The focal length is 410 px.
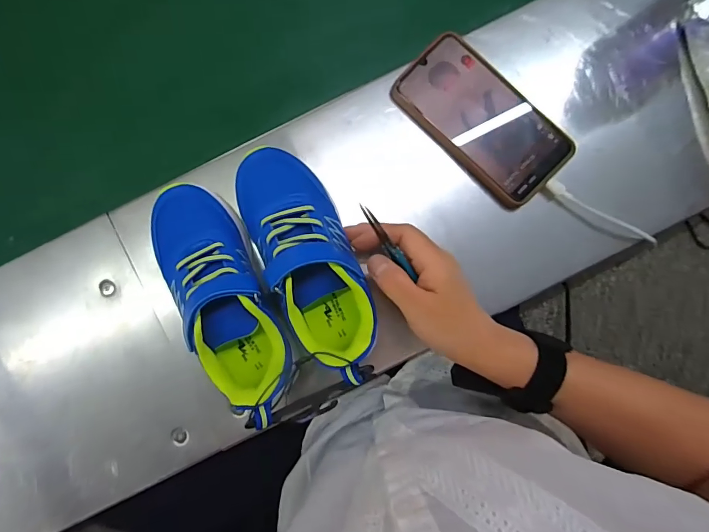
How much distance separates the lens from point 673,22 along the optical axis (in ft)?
1.369

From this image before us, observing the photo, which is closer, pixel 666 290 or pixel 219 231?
pixel 219 231

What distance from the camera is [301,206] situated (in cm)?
32.3

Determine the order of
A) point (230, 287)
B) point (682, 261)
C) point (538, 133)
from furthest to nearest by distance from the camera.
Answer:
point (682, 261)
point (538, 133)
point (230, 287)

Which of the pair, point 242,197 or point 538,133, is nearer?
point 242,197

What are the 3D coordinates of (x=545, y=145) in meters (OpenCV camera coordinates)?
(0.164, -0.106, 0.383)

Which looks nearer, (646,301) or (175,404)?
(175,404)

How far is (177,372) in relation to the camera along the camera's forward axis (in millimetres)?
365

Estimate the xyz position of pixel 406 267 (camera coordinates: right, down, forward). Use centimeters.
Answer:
(3.8, 0.1, 32.2)

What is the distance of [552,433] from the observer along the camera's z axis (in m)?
0.417

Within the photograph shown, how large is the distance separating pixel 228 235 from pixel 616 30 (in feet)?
1.300

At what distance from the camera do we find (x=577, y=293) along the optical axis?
112.2cm

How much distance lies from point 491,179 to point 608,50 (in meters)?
0.167

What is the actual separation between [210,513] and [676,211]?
0.557 metres

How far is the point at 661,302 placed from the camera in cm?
111.8

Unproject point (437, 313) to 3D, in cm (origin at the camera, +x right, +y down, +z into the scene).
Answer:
(5.8, 3.4, 30.9)

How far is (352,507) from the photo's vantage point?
26.7 cm

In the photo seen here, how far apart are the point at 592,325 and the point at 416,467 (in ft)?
3.311

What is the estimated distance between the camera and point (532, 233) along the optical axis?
0.399 metres

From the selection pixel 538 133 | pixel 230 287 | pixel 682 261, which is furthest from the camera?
pixel 682 261

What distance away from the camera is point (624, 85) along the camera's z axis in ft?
1.312

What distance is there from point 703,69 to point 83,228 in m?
0.575

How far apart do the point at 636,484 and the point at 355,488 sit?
157 mm
